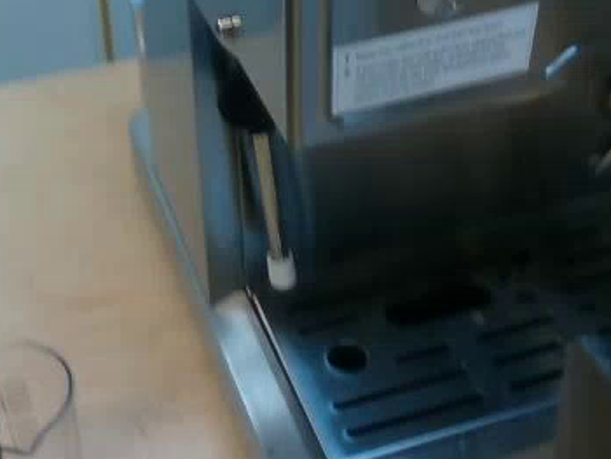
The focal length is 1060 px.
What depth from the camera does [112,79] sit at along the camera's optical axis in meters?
0.755

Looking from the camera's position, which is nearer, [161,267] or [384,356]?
[384,356]

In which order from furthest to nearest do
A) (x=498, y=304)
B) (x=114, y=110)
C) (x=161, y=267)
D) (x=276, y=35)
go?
1. (x=114, y=110)
2. (x=161, y=267)
3. (x=498, y=304)
4. (x=276, y=35)

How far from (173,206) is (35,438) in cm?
19.3

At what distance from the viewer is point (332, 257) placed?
534 millimetres

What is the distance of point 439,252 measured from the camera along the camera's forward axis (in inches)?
21.55

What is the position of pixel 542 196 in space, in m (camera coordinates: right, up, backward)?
(0.123, 0.018, -0.562)

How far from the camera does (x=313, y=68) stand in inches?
12.51

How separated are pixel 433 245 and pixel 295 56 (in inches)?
9.90

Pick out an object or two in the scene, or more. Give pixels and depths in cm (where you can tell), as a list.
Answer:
- clear measuring glass [41,444]
- steam wand [267,199]: 46.6 cm
- steel espresso machine [477,42]: 33.3 cm

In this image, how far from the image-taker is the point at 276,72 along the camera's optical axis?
0.330m

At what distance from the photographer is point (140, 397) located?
21.57 inches

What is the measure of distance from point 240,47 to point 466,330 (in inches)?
8.00

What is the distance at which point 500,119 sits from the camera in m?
0.519

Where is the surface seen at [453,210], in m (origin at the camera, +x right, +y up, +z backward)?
(0.075, 0.010, -0.545)

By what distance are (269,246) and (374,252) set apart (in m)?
0.075

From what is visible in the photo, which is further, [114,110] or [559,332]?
[114,110]

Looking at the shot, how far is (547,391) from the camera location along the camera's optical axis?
482mm
